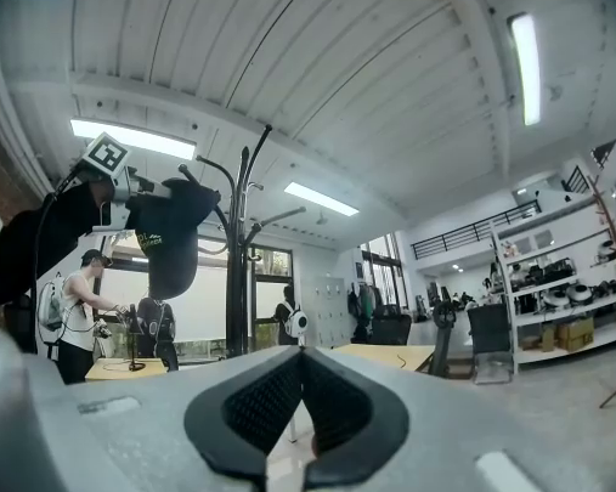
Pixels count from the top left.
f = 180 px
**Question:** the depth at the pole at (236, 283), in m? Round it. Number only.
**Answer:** 0.44

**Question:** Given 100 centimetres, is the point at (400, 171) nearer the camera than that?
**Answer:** no

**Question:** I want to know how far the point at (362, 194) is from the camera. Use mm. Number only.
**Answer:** 2589

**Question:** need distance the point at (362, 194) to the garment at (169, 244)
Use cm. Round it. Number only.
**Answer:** 264

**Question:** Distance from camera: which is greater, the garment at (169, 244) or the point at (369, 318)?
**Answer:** point at (369, 318)

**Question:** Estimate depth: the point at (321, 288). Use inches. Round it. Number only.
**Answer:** 138

